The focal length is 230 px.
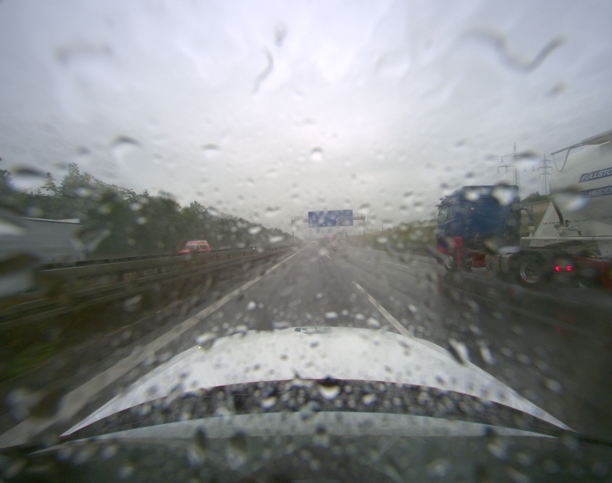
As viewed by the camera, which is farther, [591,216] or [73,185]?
[73,185]

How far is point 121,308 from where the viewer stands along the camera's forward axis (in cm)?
487

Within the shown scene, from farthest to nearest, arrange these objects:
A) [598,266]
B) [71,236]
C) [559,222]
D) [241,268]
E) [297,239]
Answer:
[297,239] → [71,236] → [241,268] → [559,222] → [598,266]

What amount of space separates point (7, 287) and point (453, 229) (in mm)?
12677

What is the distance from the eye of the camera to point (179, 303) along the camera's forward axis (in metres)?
6.04

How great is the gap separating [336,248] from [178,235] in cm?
3785

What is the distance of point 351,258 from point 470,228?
190 feet

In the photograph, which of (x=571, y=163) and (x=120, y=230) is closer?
(x=571, y=163)

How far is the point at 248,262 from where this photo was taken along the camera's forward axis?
1485 cm

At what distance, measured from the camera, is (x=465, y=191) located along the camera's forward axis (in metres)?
9.34

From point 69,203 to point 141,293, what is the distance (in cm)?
3545

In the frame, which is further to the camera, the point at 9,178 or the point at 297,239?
the point at 297,239

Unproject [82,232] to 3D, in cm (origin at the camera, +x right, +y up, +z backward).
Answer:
(-1842, 63, -1853)

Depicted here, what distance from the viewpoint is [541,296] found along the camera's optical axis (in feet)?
19.1

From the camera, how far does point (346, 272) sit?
218 feet

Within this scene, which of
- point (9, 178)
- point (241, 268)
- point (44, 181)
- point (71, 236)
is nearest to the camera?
point (241, 268)

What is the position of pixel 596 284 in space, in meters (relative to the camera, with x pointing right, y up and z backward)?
(6.40, -0.98, -5.11)

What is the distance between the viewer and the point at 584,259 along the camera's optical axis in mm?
5630

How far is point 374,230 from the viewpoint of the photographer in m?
65.3

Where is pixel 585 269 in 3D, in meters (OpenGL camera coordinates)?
(6.46, -0.69, -5.37)

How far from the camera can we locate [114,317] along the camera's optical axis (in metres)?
4.62

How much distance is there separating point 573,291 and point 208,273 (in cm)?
1120

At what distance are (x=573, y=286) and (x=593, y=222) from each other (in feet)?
5.60
